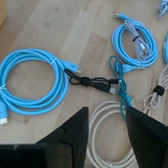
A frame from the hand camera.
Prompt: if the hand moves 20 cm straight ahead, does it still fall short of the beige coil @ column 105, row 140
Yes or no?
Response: no

